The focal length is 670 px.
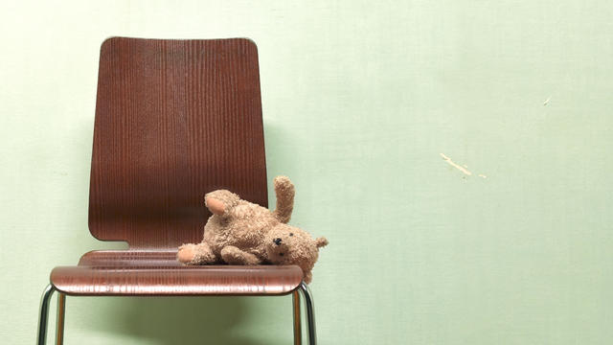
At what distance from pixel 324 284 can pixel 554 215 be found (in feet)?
1.59

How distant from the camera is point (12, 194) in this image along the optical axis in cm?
127

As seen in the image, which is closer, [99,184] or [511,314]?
[99,184]

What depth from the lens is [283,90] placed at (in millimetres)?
1314

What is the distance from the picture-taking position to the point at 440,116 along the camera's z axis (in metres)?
1.33

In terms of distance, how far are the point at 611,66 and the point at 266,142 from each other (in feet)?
2.38

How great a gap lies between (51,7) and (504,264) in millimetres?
1026

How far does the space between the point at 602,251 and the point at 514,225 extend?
0.63ft

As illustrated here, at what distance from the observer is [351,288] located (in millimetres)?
1311

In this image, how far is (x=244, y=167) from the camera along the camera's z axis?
1146 millimetres

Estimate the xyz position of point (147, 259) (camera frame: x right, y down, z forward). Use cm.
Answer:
(-26, 14, 108)

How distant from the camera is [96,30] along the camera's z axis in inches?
51.0

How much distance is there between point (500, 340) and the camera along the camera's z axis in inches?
52.3

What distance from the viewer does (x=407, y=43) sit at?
1.34m

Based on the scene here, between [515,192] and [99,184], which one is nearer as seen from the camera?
[99,184]

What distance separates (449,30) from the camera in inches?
52.9

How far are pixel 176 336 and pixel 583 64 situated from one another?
982mm

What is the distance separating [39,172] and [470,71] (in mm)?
871

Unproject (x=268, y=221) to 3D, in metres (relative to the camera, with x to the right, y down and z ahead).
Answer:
(-0.06, 0.08, 1.06)

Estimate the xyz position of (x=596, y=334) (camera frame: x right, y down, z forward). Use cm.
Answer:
(59, 33, 135)

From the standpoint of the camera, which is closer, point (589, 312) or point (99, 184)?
point (99, 184)
